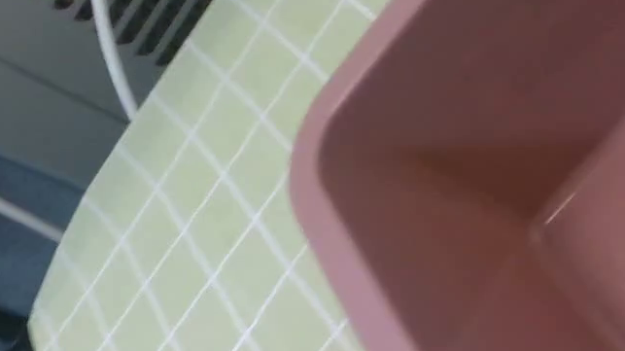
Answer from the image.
closest to lens, the spot at pixel (469, 34) or the spot at pixel (133, 221): the spot at pixel (469, 34)
farther one between the spot at pixel (163, 281) and the spot at pixel (604, 6): the spot at pixel (163, 281)
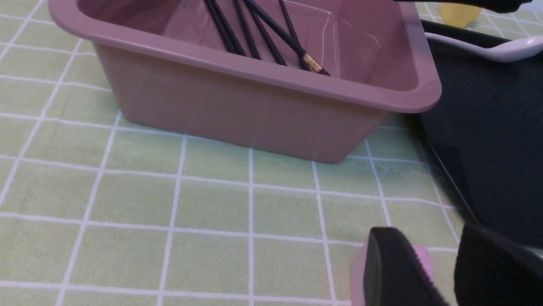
closest to lens, the yellow cube @ (458, 14) or the tablecloth @ (133, 204): the tablecloth
farther one between the spot at pixel (456, 77) and the spot at pixel (218, 198): the spot at pixel (456, 77)
